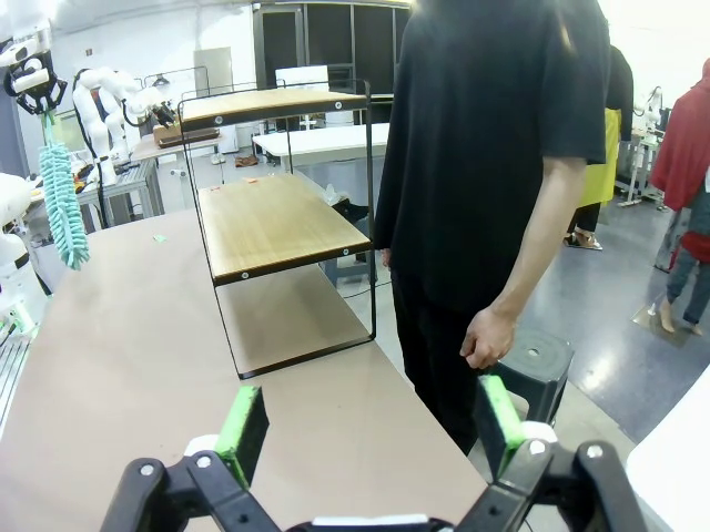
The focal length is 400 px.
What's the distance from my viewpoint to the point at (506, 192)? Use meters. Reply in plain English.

From the lens, the point at (506, 192) is about 0.564 m away.

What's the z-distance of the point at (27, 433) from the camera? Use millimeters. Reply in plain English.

The estimated depth of the point at (27, 433) from the camera is 397 mm.

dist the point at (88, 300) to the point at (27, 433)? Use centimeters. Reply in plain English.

A straight line from the point at (88, 300) to the point at (27, 433) would be 36.4 cm long.

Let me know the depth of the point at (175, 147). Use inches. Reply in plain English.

Relative to the camera, the point at (175, 147) sits at a depth of 82.5 in.

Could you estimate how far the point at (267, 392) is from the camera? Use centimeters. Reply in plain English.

Relative to the camera, the point at (267, 392) sits at a depth of 50.0 cm.

